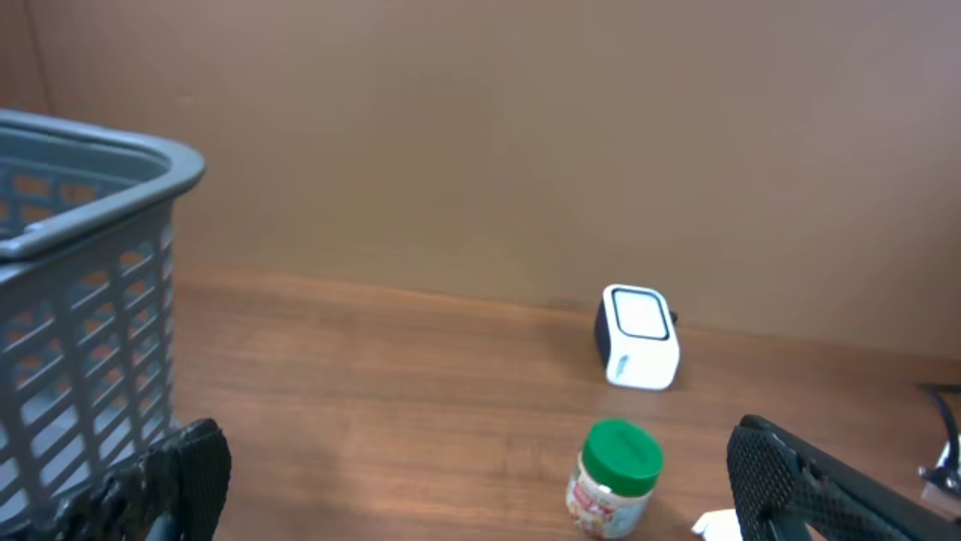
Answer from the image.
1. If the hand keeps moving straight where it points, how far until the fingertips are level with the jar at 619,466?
21.7 centimeters
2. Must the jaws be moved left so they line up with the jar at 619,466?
no
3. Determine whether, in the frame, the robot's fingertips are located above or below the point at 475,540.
above
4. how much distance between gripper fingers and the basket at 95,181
38.8 centimeters
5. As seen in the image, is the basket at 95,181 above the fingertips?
yes
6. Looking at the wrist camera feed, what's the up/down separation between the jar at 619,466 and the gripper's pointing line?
down: 24.8 centimeters
